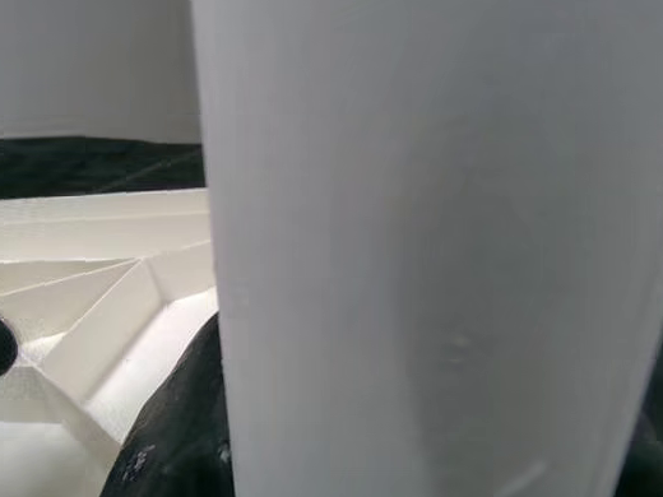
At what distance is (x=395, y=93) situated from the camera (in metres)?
0.04

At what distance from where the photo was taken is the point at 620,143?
0.146ft

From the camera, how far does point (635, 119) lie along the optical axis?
0.04 metres

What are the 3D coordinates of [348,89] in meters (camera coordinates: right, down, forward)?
(0.001, -0.014, 0.045)

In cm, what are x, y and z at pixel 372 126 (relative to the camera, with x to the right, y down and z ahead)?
(0.4, -1.1, 4.6)

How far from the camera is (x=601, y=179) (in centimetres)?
4.6

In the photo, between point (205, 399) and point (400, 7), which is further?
point (205, 399)

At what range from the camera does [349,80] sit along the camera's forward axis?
0.04 meters

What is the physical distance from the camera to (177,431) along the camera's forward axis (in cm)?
6.1

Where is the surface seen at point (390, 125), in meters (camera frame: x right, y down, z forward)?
(0.005, -0.011, 0.045)

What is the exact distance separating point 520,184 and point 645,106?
0.01m

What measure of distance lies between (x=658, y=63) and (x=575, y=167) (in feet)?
0.03

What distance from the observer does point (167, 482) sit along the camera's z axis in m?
0.06

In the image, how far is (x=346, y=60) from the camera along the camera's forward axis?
1.76 inches

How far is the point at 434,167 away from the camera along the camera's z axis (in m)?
0.05
